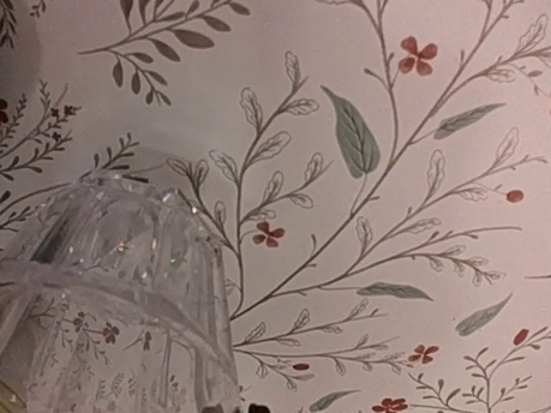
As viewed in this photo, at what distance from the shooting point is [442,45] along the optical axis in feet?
0.402

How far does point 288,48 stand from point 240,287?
0.330 feet

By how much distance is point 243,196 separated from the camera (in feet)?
0.506

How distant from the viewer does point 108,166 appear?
0.495 ft

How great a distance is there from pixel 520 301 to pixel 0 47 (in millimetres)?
254

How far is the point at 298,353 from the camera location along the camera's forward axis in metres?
0.192

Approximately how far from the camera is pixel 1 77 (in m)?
0.135

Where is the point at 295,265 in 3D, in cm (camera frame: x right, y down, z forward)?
(0.9, 2.4, 16.7)

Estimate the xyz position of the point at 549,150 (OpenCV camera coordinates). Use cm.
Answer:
(10.7, -2.2, 13.5)

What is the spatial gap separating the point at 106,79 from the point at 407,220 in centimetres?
12.5

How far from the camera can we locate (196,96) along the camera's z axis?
5.38 inches

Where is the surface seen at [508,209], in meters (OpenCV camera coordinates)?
(0.095, 0.001, 0.148)

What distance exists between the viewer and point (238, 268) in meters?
0.170

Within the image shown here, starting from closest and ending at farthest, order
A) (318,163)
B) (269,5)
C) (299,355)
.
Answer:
(269,5) < (318,163) < (299,355)

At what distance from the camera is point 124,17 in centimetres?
12.4

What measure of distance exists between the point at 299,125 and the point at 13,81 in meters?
0.115

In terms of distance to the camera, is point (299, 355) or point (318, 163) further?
point (299, 355)

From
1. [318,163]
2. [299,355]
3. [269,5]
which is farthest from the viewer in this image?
[299,355]

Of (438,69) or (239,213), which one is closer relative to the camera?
(438,69)

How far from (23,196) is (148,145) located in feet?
0.231

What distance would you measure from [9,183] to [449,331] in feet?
0.715

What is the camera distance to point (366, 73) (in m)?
0.130
